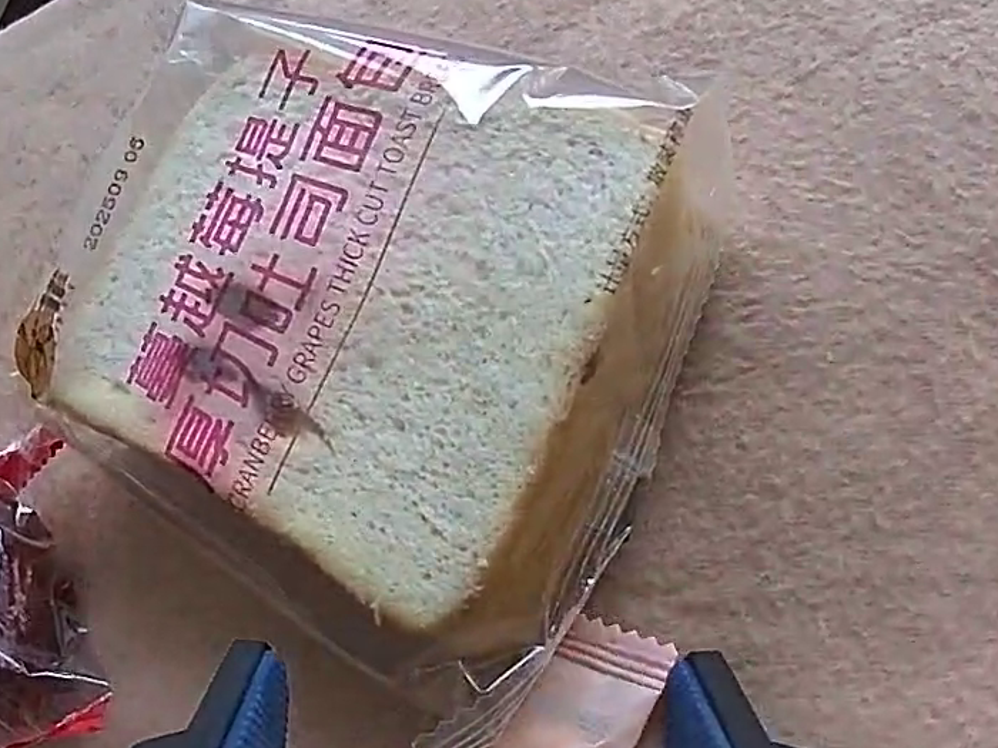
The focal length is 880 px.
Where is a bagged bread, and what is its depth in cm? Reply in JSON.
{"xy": [375, 298], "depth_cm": 12.0}
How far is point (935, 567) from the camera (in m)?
0.110
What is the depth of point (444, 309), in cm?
11.6
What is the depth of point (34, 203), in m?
0.228
